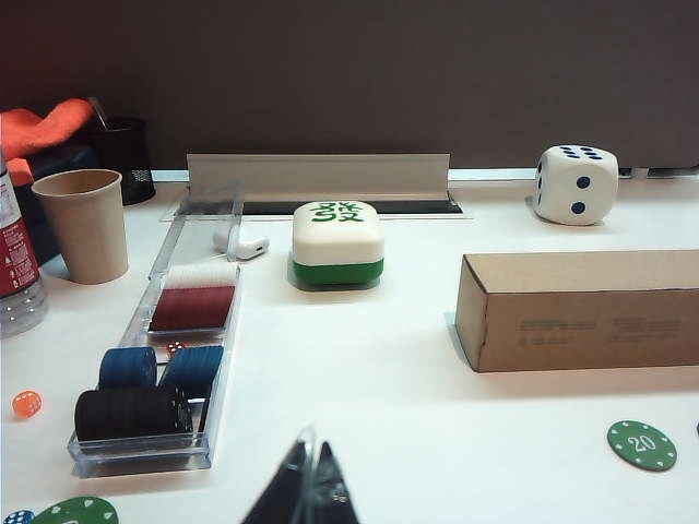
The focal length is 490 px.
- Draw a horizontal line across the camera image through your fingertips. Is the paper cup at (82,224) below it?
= No.
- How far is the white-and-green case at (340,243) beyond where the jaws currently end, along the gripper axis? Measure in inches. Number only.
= 13.1
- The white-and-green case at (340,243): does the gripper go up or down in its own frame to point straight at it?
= down
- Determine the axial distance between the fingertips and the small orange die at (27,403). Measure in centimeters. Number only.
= 17.1
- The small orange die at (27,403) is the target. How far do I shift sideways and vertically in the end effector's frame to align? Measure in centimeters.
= 20.6 to the left / 15.6 down
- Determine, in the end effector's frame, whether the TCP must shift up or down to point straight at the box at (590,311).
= down
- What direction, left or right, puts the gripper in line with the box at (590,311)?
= right
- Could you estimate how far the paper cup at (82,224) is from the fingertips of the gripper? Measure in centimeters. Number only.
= 43.3
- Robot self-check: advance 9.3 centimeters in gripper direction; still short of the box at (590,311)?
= Yes.
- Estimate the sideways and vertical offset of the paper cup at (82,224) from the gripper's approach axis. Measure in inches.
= 9.6 to the left / 4.2 down
